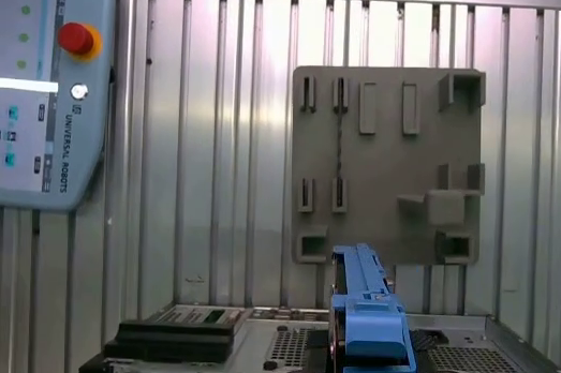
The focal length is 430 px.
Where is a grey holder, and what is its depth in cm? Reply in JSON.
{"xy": [387, 172], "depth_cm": 46.9}
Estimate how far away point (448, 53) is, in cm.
48.1
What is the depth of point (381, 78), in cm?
46.8
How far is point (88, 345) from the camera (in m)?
0.47
